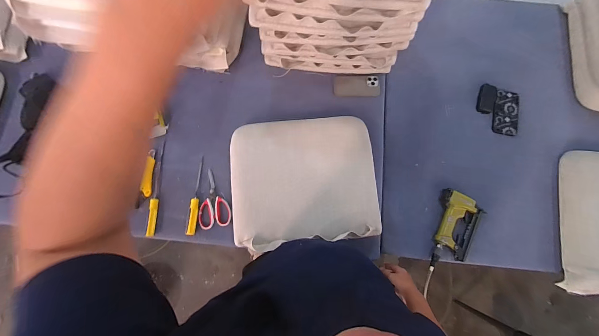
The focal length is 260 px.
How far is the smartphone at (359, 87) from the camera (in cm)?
94.6
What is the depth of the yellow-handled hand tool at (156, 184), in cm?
86.9
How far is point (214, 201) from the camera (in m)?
0.852
